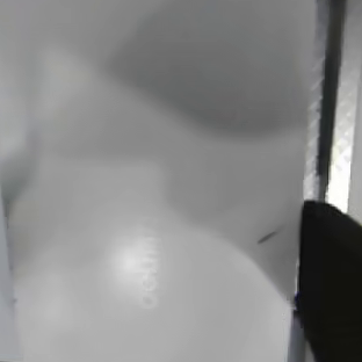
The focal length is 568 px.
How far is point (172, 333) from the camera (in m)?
0.13
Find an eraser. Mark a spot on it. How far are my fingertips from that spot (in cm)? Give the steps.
Where the fingertips would meet: pixel (133, 240), depth ≈ 12.1 cm
Eraser: pixel (156, 179), depth ≈ 11.8 cm
Forward = object depth - fingertip depth = 11.8 - 12.1 = -0.3 cm
Right of the fingertips ≈ 0.5 cm
Down from the fingertips ≈ -1.3 cm
Distance = sqrt(forward^2 + right^2 + down^2) = sqrt((-0.3)^2 + 0.5^2 + (-1.3)^2) = 1.4 cm
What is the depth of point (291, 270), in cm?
12.2
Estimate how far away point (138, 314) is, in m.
0.13
